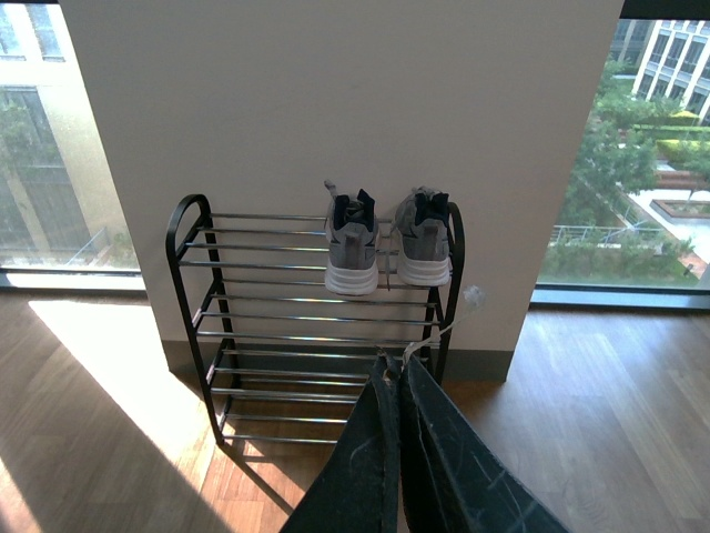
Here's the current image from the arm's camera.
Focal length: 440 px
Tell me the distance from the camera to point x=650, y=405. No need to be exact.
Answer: 1054 millimetres.
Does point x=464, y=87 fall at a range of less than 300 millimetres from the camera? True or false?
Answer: False.
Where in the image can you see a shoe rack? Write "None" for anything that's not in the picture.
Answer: x=190, y=238
